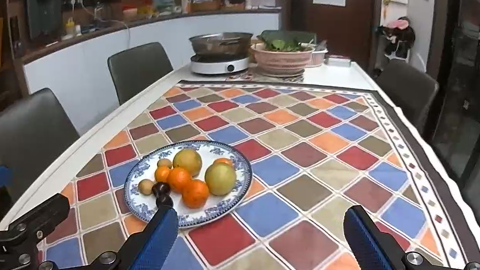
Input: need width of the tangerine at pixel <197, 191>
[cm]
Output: It's about 3.7 cm across.
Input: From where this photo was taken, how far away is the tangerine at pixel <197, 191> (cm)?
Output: Around 33.0 cm.
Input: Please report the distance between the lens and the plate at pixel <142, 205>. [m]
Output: About 0.330 m.
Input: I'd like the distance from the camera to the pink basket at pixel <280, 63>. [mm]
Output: Roughly 852 mm.
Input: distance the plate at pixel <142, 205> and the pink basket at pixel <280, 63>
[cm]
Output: It comes to 69.2 cm.
